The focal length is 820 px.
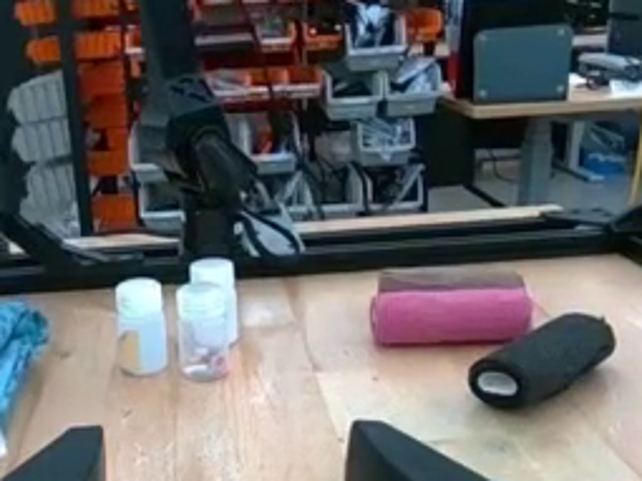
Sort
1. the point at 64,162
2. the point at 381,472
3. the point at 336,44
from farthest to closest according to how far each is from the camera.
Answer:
the point at 64,162
the point at 336,44
the point at 381,472

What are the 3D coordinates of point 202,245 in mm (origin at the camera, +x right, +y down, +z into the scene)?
(-110, 5, 742)

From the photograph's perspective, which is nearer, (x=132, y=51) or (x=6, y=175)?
(x=6, y=175)

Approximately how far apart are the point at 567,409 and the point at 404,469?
445 millimetres

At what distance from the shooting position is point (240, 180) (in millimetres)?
740

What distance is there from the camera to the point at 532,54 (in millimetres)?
2344

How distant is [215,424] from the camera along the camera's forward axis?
0.484 m

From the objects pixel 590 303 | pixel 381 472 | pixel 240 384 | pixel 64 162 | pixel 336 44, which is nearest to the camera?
pixel 381 472

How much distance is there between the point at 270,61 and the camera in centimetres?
235.7

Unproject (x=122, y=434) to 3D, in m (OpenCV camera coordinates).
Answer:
(-0.119, 0.116, 0.470)

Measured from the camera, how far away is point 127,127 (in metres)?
2.657

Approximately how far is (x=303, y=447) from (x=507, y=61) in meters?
2.026

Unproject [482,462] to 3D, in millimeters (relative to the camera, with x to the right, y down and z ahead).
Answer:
(83, 118, 450)

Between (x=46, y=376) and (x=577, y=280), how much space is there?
44.0cm

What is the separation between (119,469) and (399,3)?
2.065 m

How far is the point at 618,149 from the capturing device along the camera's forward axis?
3878mm

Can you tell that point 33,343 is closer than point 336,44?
Yes

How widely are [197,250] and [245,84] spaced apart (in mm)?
1677

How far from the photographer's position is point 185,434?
0.473 metres

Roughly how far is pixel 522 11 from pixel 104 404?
80.38 inches

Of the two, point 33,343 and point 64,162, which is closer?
point 33,343

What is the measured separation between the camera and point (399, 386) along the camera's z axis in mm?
535

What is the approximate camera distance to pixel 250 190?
75.9 centimetres
